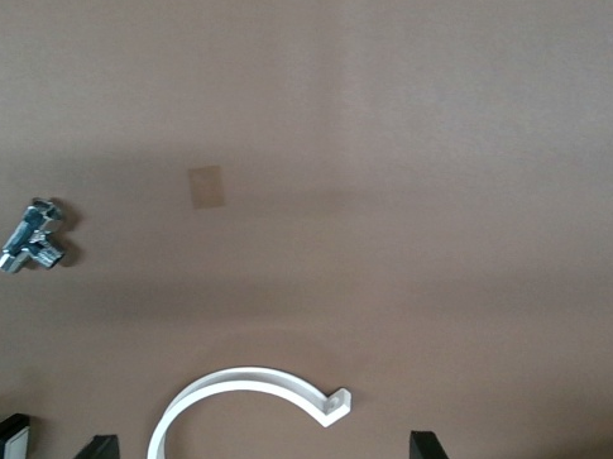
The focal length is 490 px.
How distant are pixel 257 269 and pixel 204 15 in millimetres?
180

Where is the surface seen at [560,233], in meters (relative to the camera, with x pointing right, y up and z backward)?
(0.188, -0.003, -0.365)

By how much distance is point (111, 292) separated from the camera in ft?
1.216

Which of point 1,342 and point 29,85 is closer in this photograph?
point 29,85

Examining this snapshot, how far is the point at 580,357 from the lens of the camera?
15.10 inches

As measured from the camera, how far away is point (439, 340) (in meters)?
0.380

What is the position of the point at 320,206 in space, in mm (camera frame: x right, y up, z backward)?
(10, 16, -359)

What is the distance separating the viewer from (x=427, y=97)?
34.6 centimetres

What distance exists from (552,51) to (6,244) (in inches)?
15.93

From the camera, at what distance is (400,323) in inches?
14.84

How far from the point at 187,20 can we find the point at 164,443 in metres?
0.326

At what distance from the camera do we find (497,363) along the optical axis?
0.384 m

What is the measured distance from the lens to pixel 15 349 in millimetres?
379

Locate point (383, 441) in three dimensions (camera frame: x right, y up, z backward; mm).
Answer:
(64, -176, -397)

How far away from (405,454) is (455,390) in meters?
0.071

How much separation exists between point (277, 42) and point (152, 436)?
1.011ft

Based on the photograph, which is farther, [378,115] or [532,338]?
[532,338]

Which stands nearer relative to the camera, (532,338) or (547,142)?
(547,142)

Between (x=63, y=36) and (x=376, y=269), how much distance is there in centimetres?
27.3

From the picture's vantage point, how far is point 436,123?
349mm

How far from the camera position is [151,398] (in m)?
0.388
